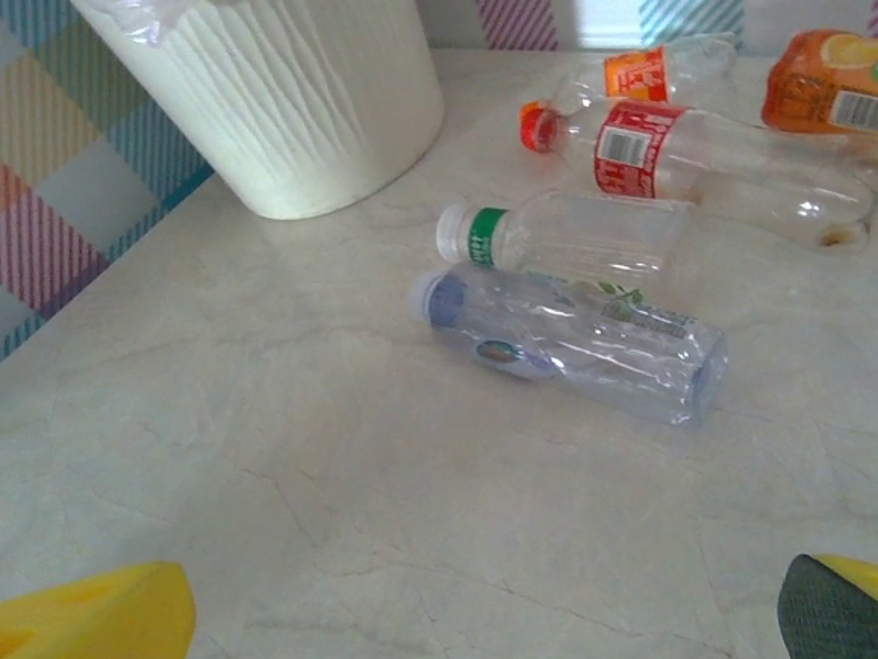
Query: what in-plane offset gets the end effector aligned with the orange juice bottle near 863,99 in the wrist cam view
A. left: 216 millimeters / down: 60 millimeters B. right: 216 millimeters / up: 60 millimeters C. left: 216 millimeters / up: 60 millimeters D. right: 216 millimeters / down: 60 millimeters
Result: B
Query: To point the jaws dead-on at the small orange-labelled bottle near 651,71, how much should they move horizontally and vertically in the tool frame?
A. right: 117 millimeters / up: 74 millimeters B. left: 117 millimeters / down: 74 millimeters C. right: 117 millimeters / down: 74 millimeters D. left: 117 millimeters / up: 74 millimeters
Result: A
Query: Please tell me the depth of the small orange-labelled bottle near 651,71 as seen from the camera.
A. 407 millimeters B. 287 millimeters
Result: A
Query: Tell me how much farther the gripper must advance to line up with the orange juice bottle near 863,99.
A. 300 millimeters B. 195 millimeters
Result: A
